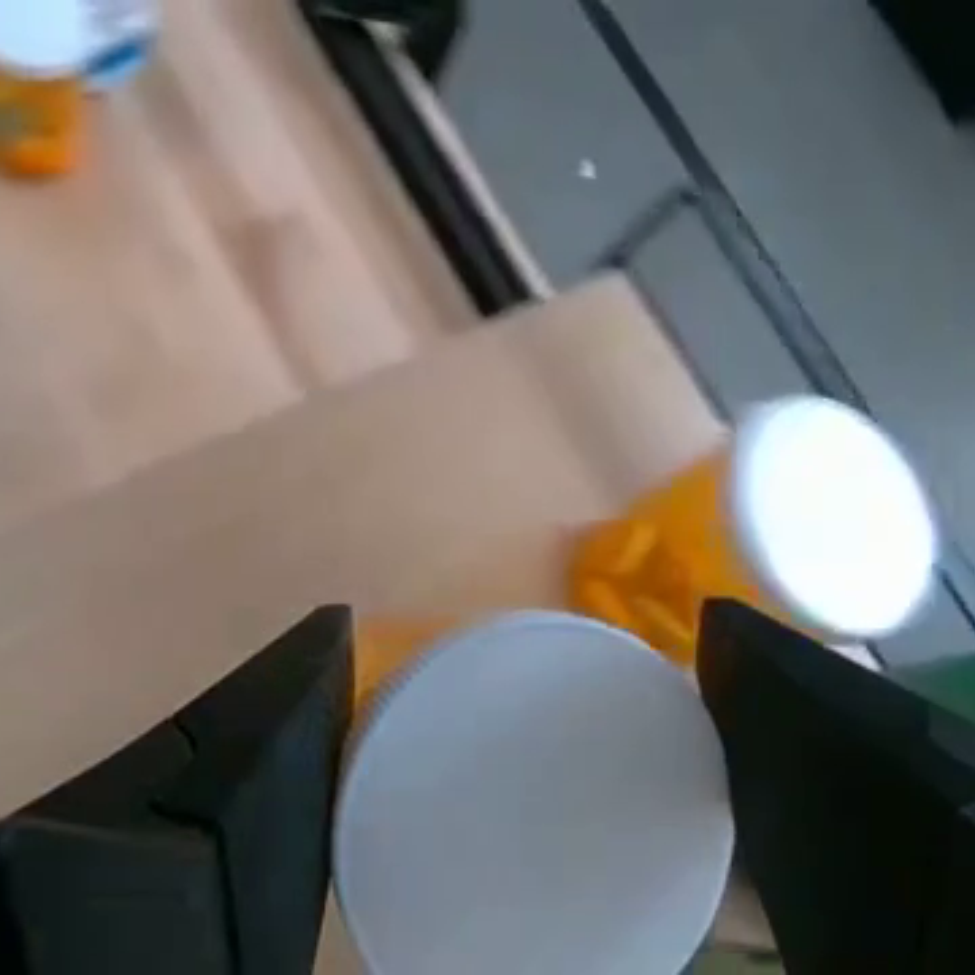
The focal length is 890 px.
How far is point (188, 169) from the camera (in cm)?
35.6
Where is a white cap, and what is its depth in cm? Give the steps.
Location: (827, 505)
Edges: (773, 401), (889, 633)
Size in pixels = sqrt((889 - 773)^2 + (633 - 401)^2) = 259 px
Actual size ≈ 4.3 cm
Depth = focal length * actual size / size in pixels = 890 * 4.3 / 259 = 14.8 cm
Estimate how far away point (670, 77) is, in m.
1.78
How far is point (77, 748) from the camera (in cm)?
15.6
